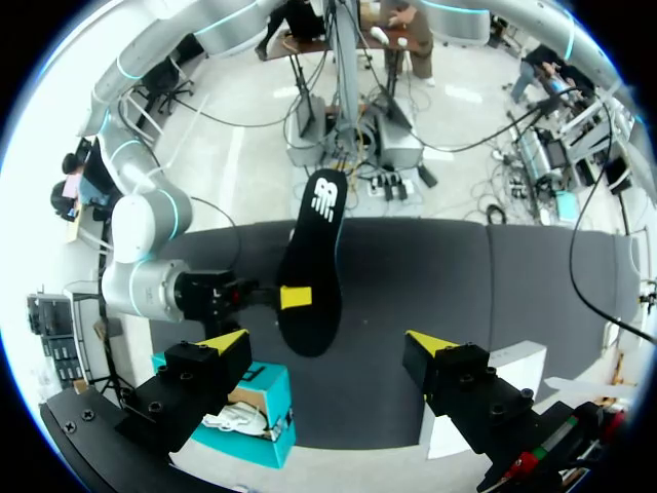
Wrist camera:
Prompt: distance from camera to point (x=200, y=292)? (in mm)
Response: 238

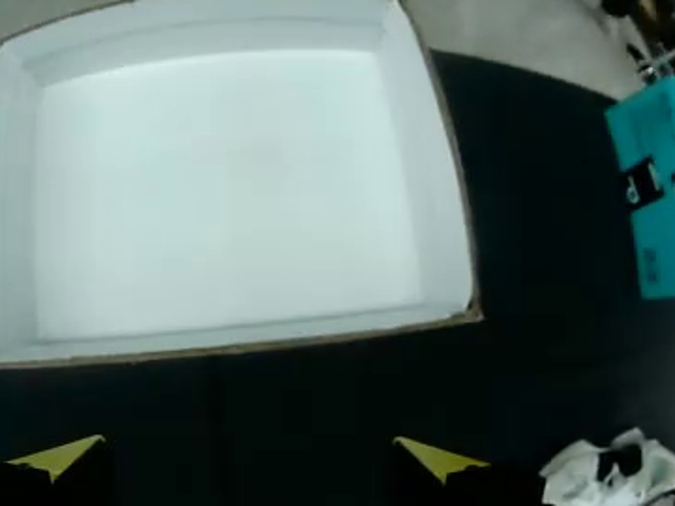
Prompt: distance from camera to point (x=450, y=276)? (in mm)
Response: 315

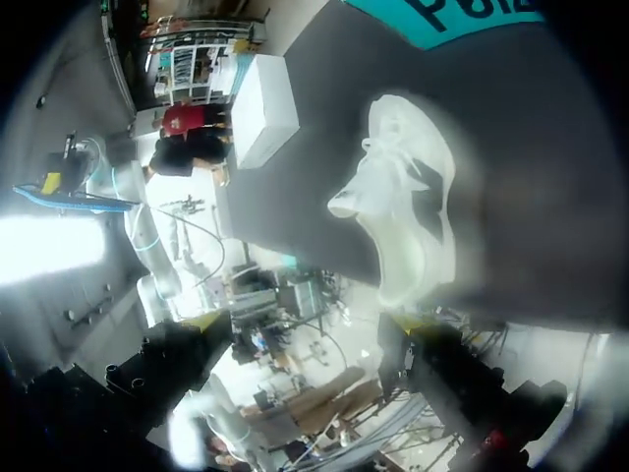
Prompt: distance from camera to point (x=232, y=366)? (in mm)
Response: 4151

